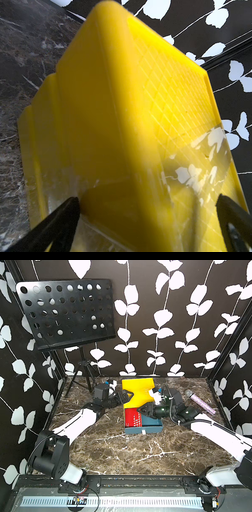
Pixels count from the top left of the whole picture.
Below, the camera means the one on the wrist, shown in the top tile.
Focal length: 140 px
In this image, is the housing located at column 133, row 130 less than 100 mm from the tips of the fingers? Yes
